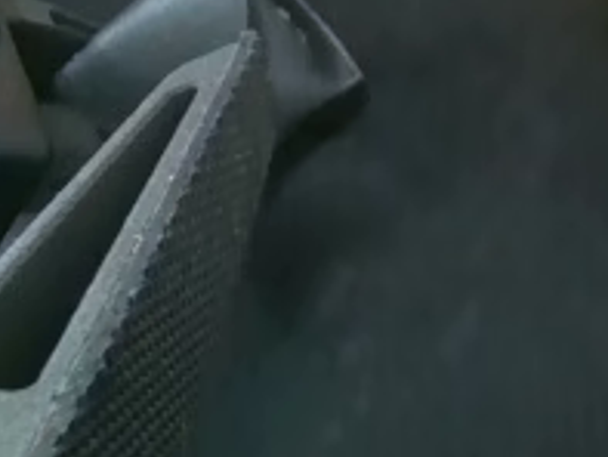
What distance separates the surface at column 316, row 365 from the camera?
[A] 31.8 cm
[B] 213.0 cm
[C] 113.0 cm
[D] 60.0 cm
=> A
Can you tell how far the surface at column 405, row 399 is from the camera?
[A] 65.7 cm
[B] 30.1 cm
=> B
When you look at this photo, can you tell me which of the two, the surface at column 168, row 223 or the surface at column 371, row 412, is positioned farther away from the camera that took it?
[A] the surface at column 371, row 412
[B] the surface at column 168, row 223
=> A
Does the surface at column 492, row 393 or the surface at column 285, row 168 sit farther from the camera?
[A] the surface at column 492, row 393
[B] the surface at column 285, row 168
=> B
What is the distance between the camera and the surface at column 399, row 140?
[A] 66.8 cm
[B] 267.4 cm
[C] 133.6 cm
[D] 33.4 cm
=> D
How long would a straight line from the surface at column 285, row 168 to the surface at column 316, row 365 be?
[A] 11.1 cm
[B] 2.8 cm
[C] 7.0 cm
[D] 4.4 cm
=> C
